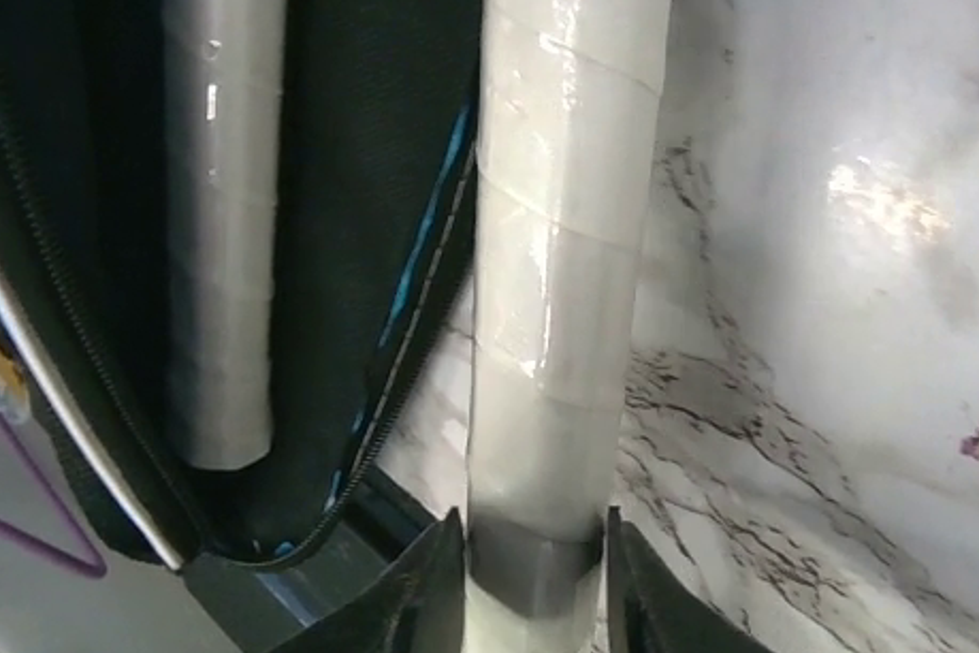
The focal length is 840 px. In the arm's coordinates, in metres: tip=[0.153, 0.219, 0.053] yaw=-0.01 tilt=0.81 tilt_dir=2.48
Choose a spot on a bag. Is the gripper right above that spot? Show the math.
Bag: at (20, 13)
Going straight down, the gripper lands at: (534, 535)
Gap right in the picture ≈ -0.067 m
Gap up in the picture ≈ 0.085 m
Picture right, in the arm's axes = (cos(yaw), sin(yaw)) = (cos(-0.01), sin(-0.01)) = (1.000, -0.010)
Picture up, in the arm's axes = (-sin(yaw), cos(yaw)) = (0.010, 1.000)
Move = gap right · picture right + gap up · picture up = -0.067 · (1.000, -0.010) + 0.085 · (0.010, 1.000) = (-0.066, 0.086) m
Goal = tip + move = (0.153, 0.219) + (-0.066, 0.086) = (0.087, 0.305) m
Length of the move = √((-0.066)² + 0.086²) = 0.108 m
Lined up (within 0.02 m)? 0.108 ≥ 0.02, so no
